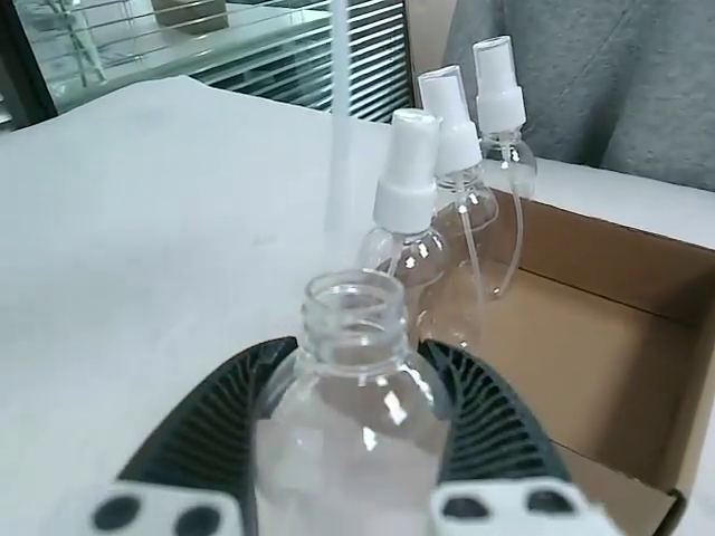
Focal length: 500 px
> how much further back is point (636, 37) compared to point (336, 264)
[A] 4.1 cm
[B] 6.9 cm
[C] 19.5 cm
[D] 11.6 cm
[B] 6.9 cm
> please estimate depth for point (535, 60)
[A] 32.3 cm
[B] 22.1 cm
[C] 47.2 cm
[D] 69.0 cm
[C] 47.2 cm
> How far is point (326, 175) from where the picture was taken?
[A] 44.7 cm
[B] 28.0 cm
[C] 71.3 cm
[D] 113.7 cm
[A] 44.7 cm
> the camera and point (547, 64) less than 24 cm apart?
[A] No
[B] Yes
[A] No
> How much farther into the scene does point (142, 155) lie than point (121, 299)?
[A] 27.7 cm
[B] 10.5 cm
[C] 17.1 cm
[C] 17.1 cm
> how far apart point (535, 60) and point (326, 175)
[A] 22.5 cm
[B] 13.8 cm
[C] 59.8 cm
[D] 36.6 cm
[A] 22.5 cm
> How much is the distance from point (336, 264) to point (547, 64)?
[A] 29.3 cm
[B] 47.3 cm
[A] 29.3 cm
